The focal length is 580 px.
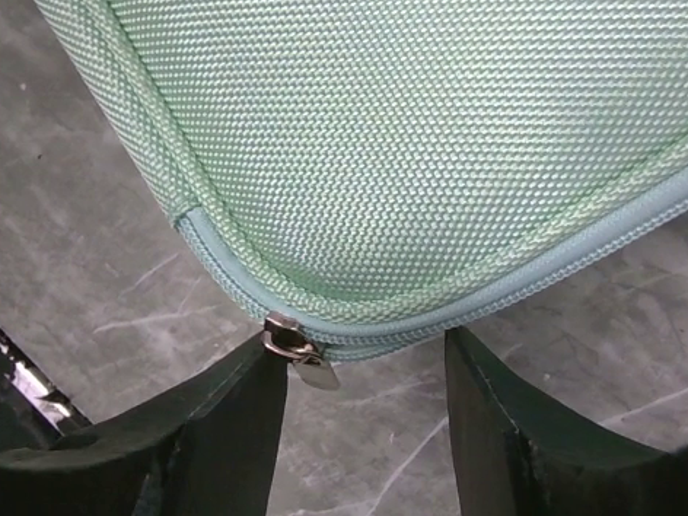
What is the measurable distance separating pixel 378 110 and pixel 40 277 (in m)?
0.18

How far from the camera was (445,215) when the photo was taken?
112 mm

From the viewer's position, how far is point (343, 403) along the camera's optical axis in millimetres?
217

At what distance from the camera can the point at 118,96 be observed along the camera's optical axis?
0.435 feet

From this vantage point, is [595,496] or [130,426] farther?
[130,426]

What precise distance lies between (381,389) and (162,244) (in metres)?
0.10

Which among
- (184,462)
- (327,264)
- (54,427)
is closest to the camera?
(184,462)

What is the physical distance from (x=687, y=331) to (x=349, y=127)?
5.82 inches

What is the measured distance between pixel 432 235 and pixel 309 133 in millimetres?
32

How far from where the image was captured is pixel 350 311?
0.13 m

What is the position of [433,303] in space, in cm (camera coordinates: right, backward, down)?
(1.9, -11.8, 1.0)

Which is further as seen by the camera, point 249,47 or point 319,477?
point 319,477

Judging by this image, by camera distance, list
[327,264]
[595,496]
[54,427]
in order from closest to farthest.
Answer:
[595,496] → [327,264] → [54,427]

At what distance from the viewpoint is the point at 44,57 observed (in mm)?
227

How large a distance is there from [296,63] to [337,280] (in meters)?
0.05

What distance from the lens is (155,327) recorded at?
0.752ft

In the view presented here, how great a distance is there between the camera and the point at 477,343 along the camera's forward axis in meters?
0.13

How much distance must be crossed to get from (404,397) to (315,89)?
13.2cm

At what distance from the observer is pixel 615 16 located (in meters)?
0.10

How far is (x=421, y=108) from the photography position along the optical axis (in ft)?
0.36

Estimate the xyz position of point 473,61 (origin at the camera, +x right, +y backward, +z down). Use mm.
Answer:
(24, -107, -37)

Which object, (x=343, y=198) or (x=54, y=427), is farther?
(x=54, y=427)

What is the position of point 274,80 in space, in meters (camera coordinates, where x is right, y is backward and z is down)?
(-0.014, -0.118, -0.036)
